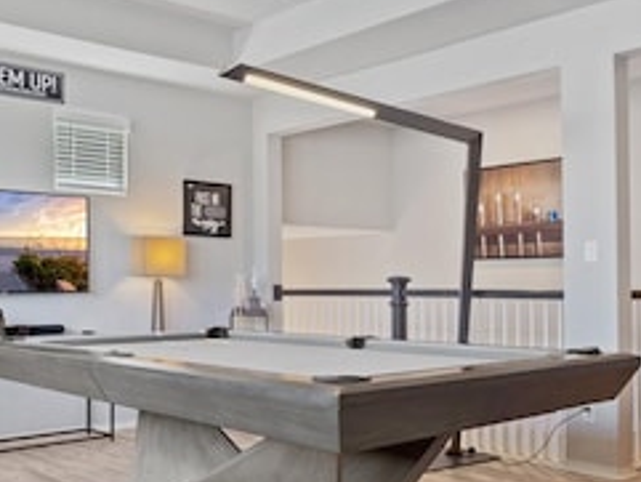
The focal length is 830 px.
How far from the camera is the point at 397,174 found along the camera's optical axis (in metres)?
8.62

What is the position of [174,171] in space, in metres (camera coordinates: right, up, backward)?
(-1.18, 0.54, -6.76)

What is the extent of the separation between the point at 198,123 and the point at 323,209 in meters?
1.64

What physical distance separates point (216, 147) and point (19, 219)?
1834 mm

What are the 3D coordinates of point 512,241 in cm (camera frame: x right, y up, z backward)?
(181, -2, -777)

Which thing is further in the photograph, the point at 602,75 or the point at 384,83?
the point at 384,83

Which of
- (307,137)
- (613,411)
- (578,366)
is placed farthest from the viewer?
(307,137)

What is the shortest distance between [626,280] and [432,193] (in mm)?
3764

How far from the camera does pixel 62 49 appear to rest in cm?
578

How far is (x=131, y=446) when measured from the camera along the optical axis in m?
5.55

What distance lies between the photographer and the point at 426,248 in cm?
830

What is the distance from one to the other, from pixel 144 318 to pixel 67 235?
0.89m

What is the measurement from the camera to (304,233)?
28.4 ft

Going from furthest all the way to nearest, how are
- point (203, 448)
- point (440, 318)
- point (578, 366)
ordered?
point (440, 318), point (203, 448), point (578, 366)

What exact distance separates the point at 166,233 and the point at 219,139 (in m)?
0.96

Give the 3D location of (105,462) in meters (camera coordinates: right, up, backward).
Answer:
(-1.33, -1.37, -5.04)

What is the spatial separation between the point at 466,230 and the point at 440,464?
4.59 ft

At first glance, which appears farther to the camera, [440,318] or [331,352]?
[440,318]

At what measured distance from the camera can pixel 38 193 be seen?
19.5 feet

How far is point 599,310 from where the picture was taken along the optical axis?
4.68 m

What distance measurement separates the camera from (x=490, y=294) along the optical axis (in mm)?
5185

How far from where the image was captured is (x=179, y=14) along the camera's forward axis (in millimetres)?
6143

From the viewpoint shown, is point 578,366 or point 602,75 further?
point 602,75
